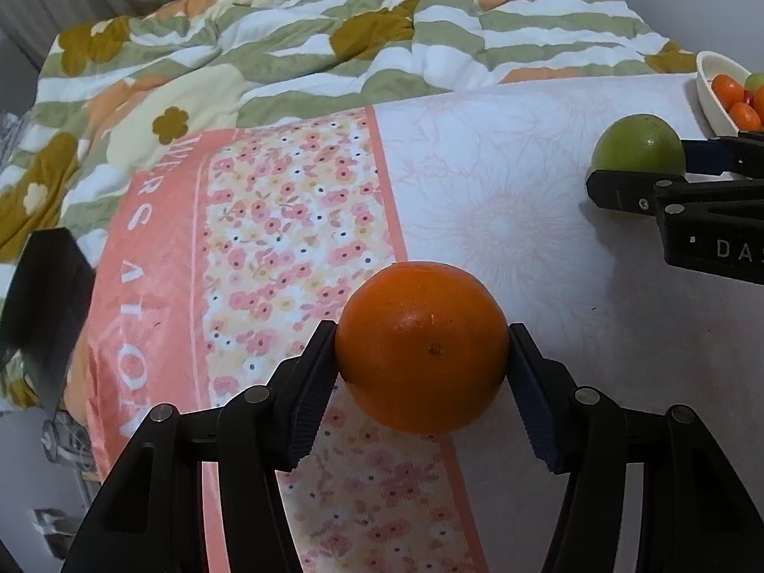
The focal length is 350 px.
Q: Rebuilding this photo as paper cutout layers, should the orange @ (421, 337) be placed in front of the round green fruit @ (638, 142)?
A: yes
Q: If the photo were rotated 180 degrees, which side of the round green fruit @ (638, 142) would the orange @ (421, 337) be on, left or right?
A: right
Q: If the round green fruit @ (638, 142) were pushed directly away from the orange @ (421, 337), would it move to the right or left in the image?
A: right
